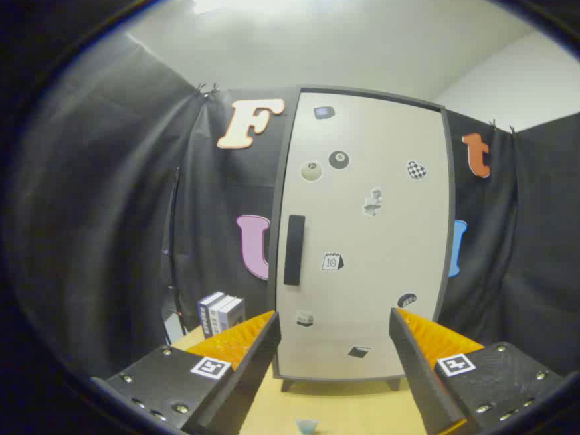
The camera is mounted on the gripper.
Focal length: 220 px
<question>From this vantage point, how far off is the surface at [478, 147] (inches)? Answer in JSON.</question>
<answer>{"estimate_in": 31.1}</answer>
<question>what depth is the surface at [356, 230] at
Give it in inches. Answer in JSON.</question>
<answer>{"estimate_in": 16.4}</answer>
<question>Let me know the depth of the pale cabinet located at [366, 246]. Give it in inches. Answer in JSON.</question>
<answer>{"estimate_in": 16.2}</answer>
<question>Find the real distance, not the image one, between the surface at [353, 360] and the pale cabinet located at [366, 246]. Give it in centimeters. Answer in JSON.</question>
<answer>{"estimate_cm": 33.7}</answer>
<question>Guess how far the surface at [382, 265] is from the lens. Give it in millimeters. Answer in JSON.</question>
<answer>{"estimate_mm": 406}</answer>
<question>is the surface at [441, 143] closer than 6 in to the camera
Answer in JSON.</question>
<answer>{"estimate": false}</answer>
